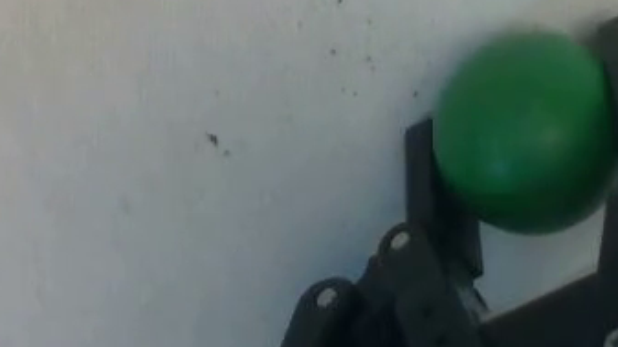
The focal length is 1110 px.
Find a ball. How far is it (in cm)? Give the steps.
Location: (527, 133)
Opposite edges: (512, 34), (540, 234)
Apparent size = √((540 − 512)² + (234 − 34)²) = 202 px
Physical size ≈ 4.3 cm
Depth = focal length × physical size / apparent size = 1110 × 4.3 / 202 = 23.6 cm
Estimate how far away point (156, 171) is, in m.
0.27
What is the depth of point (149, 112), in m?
0.26
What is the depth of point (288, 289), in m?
0.29
